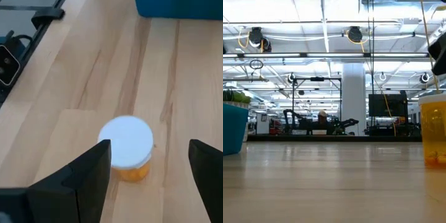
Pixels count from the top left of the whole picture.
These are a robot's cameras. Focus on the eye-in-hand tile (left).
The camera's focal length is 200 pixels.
Q: Tell me whether the lone medicine bottle at (127, 147) is left or right of the end effector.
A: left
Q: How far above or below the gripper's pointing line does the lone medicine bottle at (127, 147) sit in the in-hand camera?
A: down 2.5 cm
Q: Is the lone medicine bottle at (127, 147) beyond where the jaws end up after a 10 cm advance along their pointing direction? Answer yes or no.
A: no
